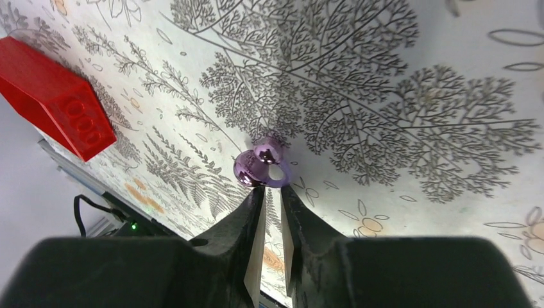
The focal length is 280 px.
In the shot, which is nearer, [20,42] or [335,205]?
[335,205]

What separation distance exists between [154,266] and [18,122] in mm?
675

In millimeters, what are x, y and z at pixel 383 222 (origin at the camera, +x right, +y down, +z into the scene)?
(49, 29, 124)

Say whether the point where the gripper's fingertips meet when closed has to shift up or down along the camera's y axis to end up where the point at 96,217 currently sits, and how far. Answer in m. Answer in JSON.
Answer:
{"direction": "down", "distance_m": 0.139}

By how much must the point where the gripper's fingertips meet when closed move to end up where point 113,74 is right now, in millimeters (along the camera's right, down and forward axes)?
(-101, -71, 25)

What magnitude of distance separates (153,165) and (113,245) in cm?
23.3

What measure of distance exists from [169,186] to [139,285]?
246 mm

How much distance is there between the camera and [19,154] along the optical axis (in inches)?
21.08

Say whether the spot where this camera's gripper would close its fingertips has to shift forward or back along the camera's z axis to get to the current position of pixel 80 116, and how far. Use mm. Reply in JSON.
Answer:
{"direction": "forward", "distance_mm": 58}

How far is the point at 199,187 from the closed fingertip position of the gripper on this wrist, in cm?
9.2

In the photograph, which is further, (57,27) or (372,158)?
(57,27)

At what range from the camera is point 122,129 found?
0.753 feet

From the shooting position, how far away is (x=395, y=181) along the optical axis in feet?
0.34

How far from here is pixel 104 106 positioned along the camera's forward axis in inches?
8.58

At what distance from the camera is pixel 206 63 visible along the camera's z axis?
0.392ft

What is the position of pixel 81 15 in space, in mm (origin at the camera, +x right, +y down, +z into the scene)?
(-105, -77, 150)

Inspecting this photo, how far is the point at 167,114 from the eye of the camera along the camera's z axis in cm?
16.9

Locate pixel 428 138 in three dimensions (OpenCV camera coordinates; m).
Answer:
(0.048, -0.006, 0.085)

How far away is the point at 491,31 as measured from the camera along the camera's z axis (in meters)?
0.06

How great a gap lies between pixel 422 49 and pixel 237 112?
82 mm

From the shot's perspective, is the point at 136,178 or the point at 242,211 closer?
the point at 242,211

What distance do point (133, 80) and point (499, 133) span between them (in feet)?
0.58

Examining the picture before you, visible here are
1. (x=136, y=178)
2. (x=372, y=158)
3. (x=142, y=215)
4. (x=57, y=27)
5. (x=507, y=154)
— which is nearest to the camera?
(x=507, y=154)

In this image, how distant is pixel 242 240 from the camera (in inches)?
3.05

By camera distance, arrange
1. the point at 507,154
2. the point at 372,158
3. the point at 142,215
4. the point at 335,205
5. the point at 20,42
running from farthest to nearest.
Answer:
the point at 142,215 → the point at 20,42 → the point at 335,205 → the point at 372,158 → the point at 507,154

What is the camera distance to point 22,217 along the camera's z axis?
0.58 metres
